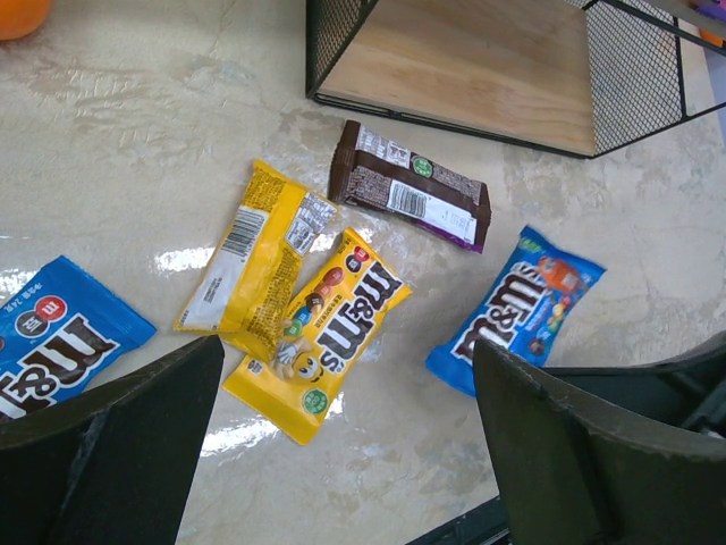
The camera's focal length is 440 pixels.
Question: depth from camera for point 684,55
A rough figure will do.
Answer: roughly 55 cm

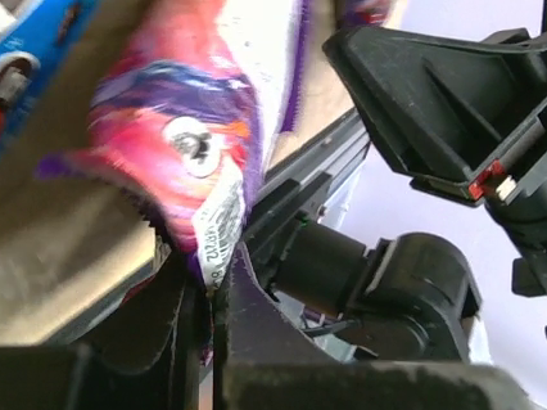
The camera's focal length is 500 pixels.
Question: depth from camera for point 48,248
A rough figure will do.
Answer: roughly 15 cm

